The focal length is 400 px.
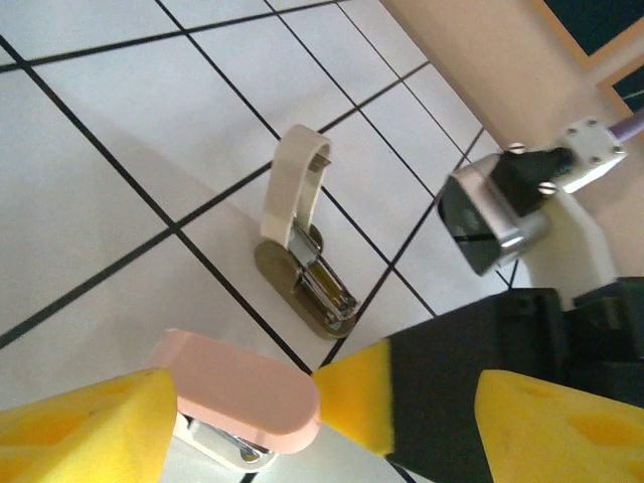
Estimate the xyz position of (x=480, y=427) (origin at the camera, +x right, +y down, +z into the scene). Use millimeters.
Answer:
(38, 43, 93)

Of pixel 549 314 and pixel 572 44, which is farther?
pixel 572 44

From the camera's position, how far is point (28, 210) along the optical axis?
156 millimetres

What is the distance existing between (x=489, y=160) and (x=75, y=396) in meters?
0.158

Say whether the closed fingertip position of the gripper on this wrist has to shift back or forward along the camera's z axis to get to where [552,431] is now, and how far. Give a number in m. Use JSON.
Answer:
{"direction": "back", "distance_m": 0.029}

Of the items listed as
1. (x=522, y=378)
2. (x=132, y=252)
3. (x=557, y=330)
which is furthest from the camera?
(x=132, y=252)

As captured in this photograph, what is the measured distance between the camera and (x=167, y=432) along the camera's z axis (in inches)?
3.57

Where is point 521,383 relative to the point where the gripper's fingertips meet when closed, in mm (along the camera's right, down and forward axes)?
(40, -5, -13)

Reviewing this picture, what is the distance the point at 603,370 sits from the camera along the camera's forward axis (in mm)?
106

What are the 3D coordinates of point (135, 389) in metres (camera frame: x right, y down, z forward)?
(-0.036, 0.029, 0.078)

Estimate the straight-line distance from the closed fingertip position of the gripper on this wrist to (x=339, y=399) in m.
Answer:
0.041

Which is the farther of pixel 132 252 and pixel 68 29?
pixel 68 29

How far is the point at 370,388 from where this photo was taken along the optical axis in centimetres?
12.3

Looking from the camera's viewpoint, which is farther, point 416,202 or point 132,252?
point 416,202

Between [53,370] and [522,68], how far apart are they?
1.778ft

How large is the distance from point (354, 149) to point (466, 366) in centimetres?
21.2

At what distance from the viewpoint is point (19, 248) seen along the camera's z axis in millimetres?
149

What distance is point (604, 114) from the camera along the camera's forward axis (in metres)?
0.461

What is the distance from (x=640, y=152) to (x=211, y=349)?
546mm

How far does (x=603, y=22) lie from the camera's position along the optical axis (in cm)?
42.2

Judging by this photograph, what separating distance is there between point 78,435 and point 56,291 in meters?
0.107

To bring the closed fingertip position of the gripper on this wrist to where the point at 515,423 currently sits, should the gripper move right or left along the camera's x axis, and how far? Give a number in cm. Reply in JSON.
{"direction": "right", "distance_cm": 3.6}

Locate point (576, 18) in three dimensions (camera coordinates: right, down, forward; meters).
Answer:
(0.280, -0.246, 0.431)

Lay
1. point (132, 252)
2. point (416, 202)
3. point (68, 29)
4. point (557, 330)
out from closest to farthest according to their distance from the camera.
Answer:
1. point (557, 330)
2. point (132, 252)
3. point (68, 29)
4. point (416, 202)

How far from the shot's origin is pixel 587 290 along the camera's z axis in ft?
0.451

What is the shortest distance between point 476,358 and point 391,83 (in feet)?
1.069

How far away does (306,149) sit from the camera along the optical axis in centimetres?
15.8
